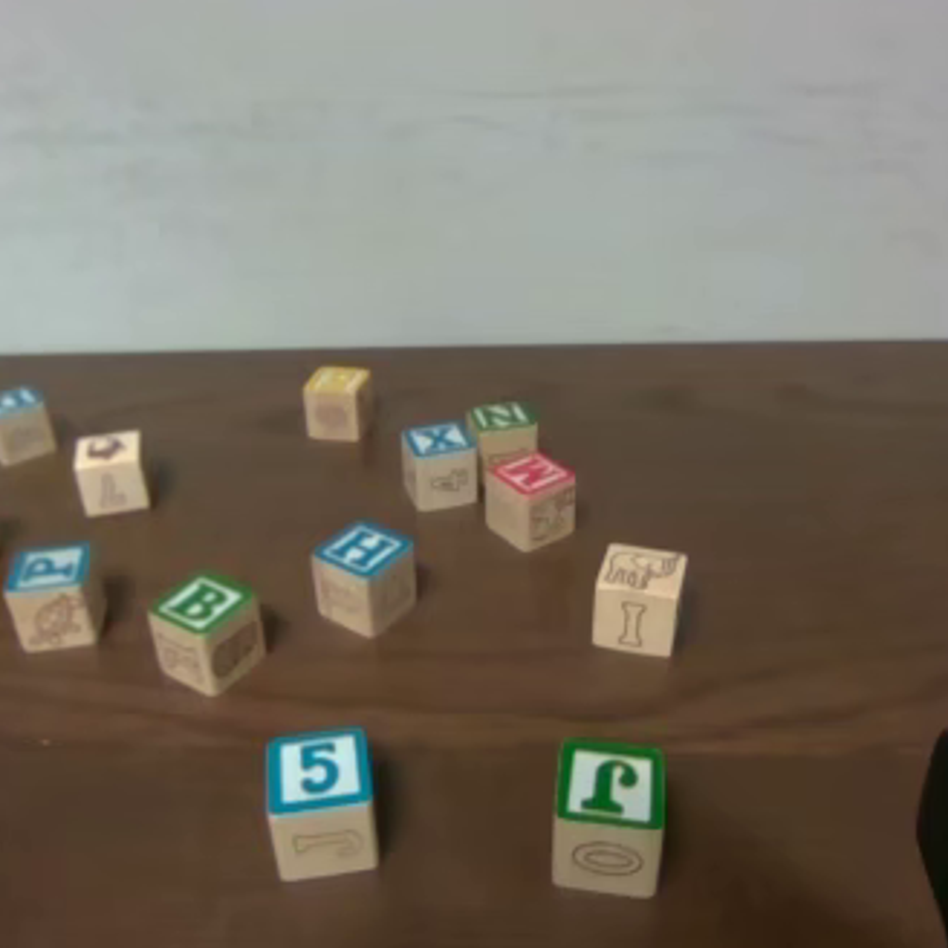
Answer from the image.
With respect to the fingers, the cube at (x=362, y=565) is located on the left.
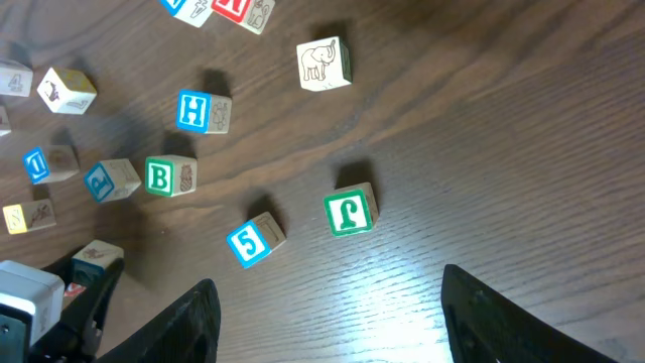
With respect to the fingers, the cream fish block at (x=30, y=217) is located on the left.
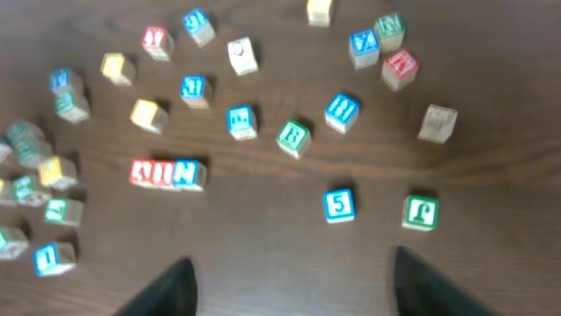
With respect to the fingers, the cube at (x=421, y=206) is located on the right.
